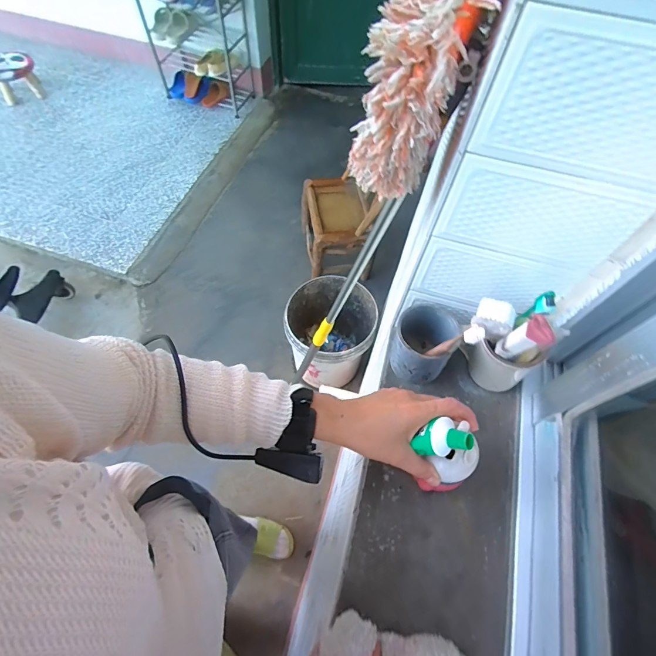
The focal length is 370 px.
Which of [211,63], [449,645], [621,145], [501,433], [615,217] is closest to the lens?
[621,145]

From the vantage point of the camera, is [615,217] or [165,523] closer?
[615,217]

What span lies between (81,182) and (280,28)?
141.5cm

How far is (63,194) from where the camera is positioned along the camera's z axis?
6.809ft

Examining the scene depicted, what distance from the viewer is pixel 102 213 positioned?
6.605ft

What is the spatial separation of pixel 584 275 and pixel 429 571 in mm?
364

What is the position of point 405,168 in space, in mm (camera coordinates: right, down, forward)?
(72, -150, 347)

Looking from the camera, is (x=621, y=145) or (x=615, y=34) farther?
(x=621, y=145)

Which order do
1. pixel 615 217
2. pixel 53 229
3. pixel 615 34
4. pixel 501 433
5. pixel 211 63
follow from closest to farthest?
pixel 615 34
pixel 615 217
pixel 501 433
pixel 53 229
pixel 211 63

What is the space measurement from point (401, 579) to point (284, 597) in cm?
97.1

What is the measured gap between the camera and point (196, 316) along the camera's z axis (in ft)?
5.572

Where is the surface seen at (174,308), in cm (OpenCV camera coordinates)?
(-71.9, -8.9, 173.2)

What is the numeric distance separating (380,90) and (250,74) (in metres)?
2.388

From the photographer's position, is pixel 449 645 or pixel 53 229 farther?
pixel 53 229

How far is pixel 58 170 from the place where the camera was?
2.157 meters

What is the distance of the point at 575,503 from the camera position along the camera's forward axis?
1.262ft

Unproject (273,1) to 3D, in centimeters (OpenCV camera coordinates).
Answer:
(-24.5, -146.1, 165.3)

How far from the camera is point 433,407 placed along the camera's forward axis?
0.368m

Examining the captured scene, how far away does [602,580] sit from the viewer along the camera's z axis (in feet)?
1.141

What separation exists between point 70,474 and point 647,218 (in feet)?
1.500

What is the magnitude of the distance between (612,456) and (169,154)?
8.357ft

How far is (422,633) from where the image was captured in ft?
1.249

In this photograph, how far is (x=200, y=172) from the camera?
2.144m
